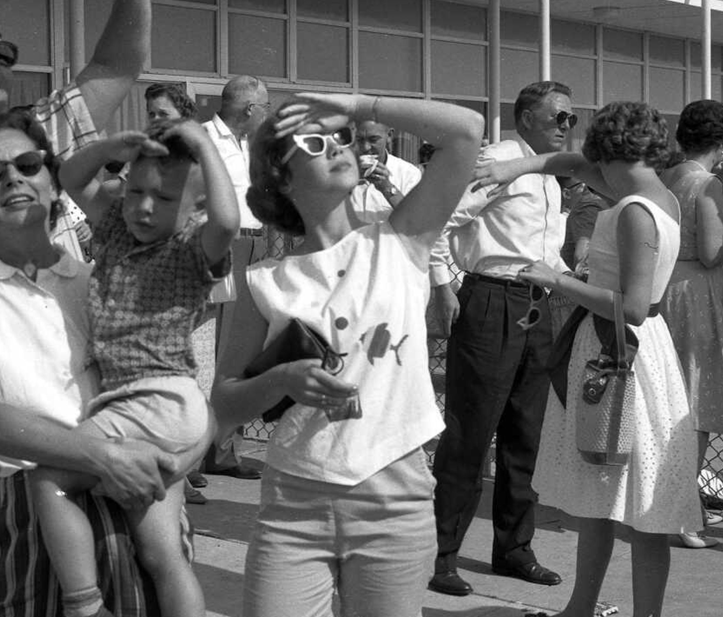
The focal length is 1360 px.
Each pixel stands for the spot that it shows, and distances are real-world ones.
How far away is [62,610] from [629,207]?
8.56ft

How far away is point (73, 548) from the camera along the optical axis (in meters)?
2.54

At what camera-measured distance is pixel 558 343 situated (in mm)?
4896

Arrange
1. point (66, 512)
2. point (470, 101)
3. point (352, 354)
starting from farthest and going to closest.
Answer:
1. point (470, 101)
2. point (352, 354)
3. point (66, 512)

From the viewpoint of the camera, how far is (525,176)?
5673 mm

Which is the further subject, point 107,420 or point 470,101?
point 470,101

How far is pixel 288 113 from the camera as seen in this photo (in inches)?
114

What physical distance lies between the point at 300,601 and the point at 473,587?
2.82 m

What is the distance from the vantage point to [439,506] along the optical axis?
564 centimetres

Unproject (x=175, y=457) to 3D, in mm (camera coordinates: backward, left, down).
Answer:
(-2620, 358, 287)

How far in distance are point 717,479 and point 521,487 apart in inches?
71.8

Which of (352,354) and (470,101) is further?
(470,101)

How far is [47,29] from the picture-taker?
13128 mm

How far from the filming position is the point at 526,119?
573 centimetres

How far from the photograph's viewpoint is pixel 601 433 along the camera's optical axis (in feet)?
15.1

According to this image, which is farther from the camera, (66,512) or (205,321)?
(205,321)

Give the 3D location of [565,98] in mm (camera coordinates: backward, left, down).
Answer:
(-5717, -860, -885)

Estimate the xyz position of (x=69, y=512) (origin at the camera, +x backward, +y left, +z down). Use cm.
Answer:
(-255, 55, 38)

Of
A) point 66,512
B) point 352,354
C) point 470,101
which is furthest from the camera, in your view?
point 470,101

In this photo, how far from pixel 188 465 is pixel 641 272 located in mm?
2292

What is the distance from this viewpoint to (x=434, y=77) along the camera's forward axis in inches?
717

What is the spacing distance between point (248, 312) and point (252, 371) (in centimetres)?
15

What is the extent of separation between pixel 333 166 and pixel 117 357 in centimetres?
70
